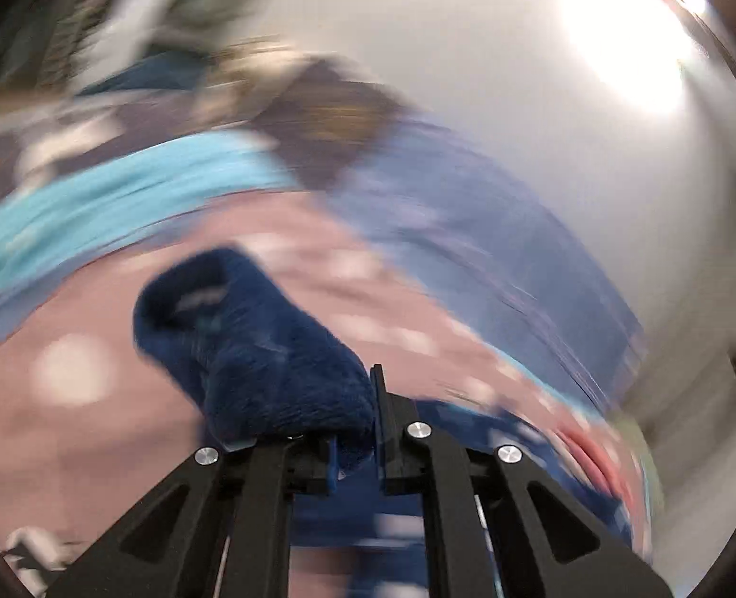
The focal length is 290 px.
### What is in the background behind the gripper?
Behind the gripper is a blurry pile of colourful fabric, with a pale, plain surface beyond it.

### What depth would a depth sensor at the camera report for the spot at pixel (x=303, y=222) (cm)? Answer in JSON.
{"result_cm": 51.3}

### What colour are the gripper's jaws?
The gripper's jaws are black.

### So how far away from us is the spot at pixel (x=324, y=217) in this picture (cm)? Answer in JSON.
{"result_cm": 56.0}

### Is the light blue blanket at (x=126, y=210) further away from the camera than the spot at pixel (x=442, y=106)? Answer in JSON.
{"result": false}

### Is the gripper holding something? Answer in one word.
Yes

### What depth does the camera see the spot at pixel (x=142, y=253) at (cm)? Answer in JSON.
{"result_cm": 27.0}

